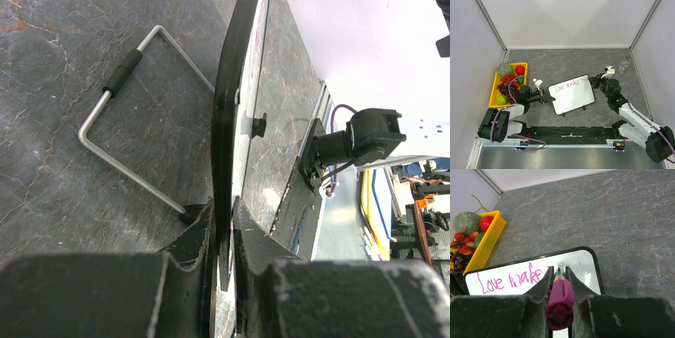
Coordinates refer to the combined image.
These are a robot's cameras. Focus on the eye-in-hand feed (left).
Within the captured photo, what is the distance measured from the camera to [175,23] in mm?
288

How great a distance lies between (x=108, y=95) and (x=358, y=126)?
418 mm

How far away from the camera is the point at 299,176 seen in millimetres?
479

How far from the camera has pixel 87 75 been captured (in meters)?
0.20

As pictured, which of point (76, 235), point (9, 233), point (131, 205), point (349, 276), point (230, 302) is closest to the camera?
point (349, 276)

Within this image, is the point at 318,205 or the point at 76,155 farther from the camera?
the point at 318,205

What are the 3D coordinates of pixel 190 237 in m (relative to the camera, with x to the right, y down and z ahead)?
(-0.014, 0.024, 0.098)

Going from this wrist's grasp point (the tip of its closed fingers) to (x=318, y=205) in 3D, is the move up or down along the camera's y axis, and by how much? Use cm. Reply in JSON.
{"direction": "down", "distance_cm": 4.8}

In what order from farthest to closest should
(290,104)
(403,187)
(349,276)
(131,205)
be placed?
(403,187)
(290,104)
(131,205)
(349,276)

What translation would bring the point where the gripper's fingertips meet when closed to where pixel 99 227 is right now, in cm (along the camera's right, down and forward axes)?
(-8.4, 1.9, 3.2)

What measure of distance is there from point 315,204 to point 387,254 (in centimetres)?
56.1

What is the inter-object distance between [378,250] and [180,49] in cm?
82.5

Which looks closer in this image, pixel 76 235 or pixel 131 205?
pixel 76 235

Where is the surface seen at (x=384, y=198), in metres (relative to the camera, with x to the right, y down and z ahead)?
(0.564, 0.104, 0.997)

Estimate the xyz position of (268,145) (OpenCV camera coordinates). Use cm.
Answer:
(5.9, -3.6, 41.0)

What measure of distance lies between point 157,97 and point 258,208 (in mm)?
184

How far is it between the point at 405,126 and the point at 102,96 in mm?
470

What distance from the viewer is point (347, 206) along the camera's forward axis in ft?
2.27

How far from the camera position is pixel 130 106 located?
0.723 ft

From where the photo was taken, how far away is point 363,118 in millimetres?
475

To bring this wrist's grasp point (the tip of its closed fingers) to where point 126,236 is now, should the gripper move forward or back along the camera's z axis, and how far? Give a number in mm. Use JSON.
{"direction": "forward", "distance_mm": 47}

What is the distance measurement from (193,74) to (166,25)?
5.4 centimetres

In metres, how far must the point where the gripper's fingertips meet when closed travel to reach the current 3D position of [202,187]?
0.12

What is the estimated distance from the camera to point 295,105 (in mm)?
539

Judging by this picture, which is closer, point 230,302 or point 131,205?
point 131,205

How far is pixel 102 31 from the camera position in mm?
213

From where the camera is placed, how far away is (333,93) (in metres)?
0.76
